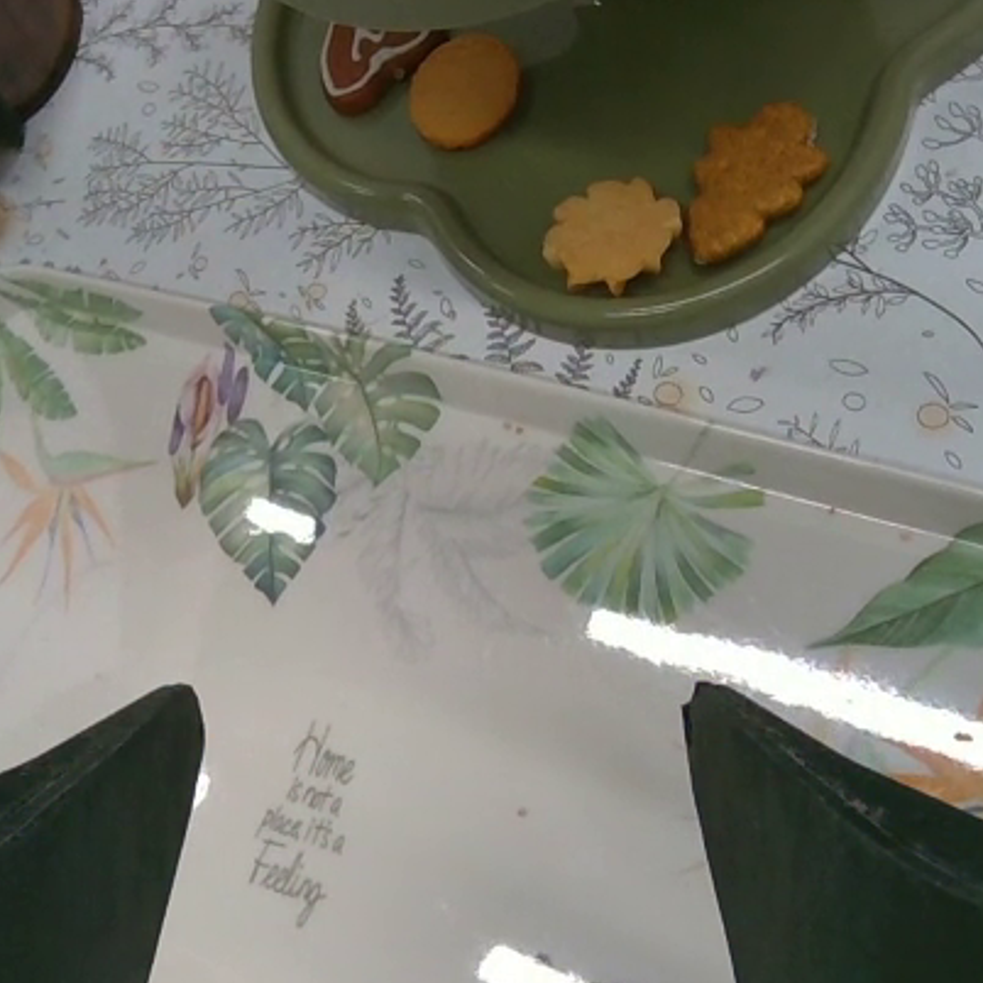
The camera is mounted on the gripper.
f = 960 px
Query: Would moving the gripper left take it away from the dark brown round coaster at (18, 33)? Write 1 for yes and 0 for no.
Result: 0
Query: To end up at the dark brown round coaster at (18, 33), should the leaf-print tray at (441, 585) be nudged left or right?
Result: left
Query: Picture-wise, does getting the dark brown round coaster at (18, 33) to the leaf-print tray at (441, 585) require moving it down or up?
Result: down
